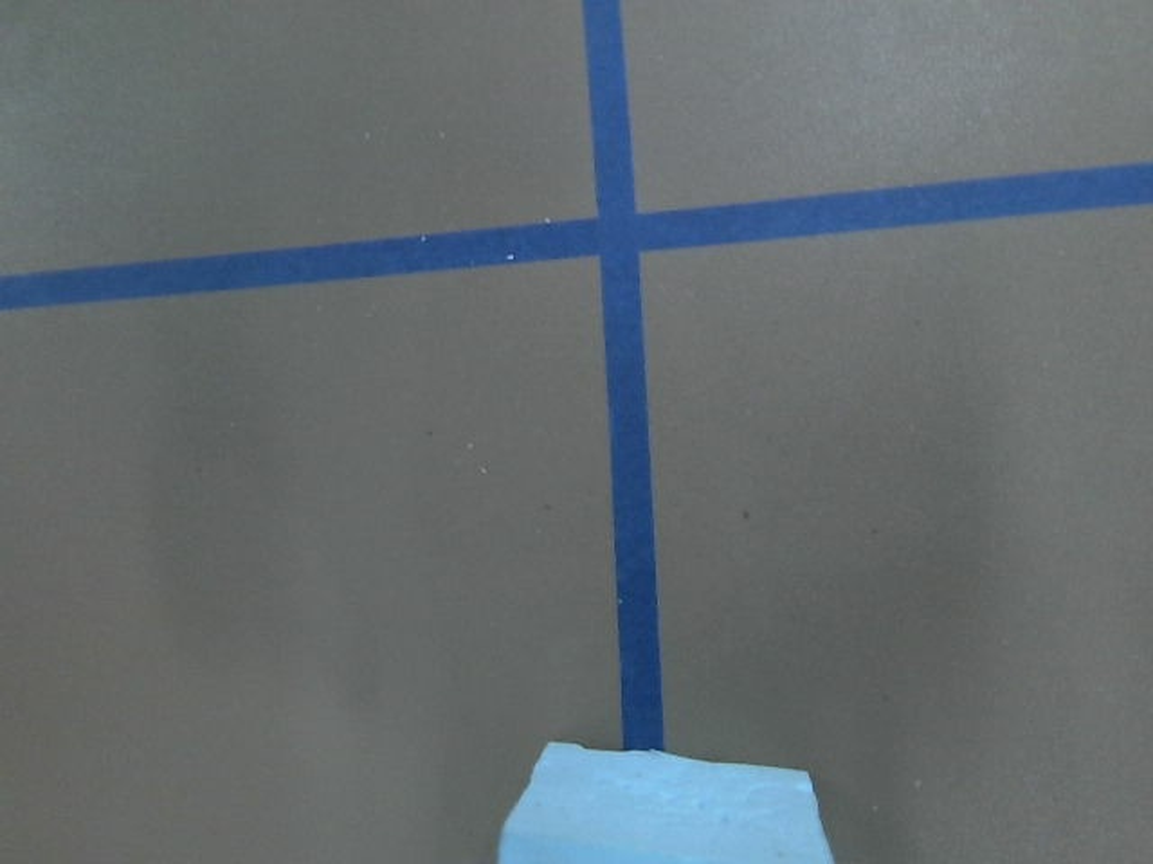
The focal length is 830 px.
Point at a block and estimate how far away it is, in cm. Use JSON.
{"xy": [595, 805], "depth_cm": 16.9}
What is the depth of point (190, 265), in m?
0.232
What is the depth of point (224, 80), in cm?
23.6
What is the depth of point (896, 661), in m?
0.197
